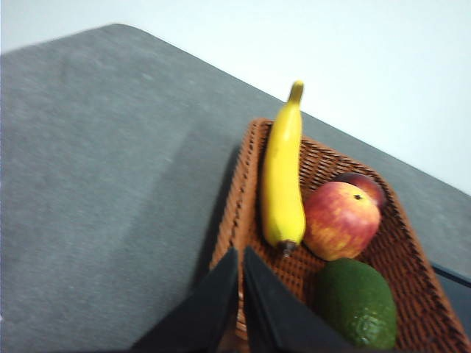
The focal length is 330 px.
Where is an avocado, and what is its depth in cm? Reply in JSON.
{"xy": [358, 303], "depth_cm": 22.9}
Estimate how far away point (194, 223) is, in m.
0.304
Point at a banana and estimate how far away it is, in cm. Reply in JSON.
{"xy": [283, 177], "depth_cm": 33.1}
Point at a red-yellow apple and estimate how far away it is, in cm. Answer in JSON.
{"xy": [340, 219], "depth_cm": 29.7}
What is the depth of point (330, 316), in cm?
23.6
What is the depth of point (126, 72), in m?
0.498
